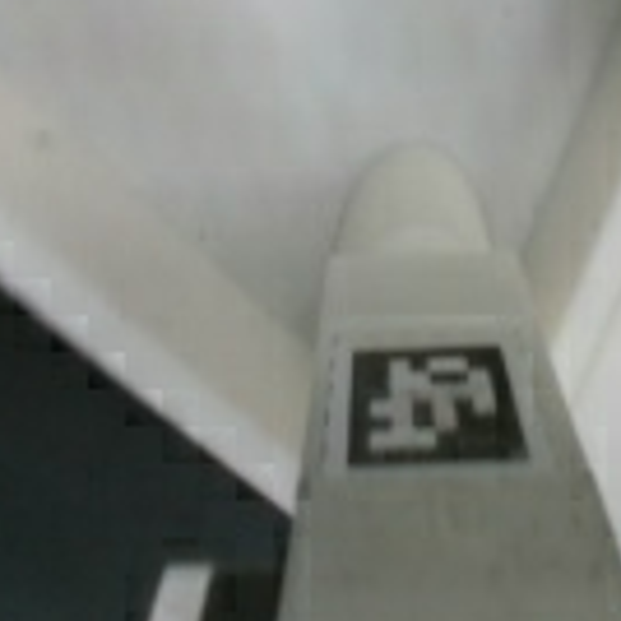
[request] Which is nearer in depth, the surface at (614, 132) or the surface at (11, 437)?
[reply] the surface at (614, 132)
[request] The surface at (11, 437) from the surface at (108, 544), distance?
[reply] 1.0 inches
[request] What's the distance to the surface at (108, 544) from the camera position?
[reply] 7.0 inches
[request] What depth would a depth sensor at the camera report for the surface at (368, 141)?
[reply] 5.7 inches
